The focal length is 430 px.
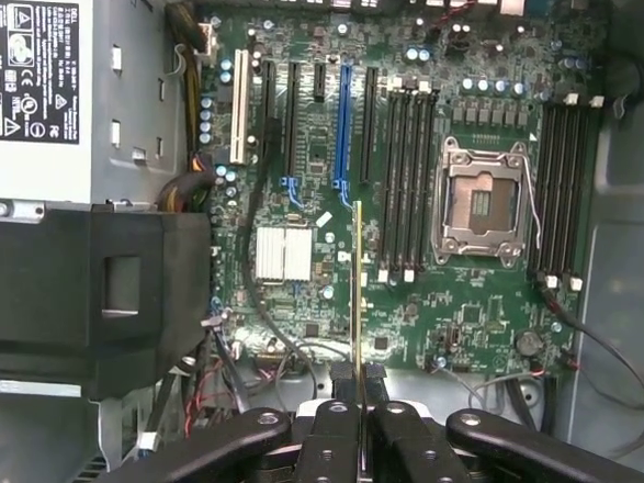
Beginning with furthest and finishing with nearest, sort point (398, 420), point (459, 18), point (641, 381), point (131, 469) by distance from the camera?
point (459, 18) > point (641, 381) > point (398, 420) > point (131, 469)

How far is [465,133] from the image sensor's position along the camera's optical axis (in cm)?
34.5

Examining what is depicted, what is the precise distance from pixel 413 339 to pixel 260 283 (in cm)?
13.6

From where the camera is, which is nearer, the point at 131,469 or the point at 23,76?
the point at 131,469

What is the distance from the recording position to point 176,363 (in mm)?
278

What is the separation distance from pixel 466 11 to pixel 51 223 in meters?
0.315

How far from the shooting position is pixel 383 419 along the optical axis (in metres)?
0.103

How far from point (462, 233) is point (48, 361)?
291 millimetres

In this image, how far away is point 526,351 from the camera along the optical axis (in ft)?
1.164

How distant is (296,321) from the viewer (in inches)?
14.19

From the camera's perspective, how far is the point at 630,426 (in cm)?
29.1

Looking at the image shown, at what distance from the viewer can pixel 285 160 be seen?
340 millimetres

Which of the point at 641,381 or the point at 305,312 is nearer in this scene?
the point at 641,381

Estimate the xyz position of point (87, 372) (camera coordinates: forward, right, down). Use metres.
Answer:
(0.222, -0.121, 0.068)

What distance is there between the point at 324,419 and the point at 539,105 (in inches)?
13.11

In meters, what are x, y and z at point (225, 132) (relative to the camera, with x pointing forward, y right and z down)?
(0.348, -0.077, -0.087)

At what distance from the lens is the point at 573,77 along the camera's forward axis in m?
0.340
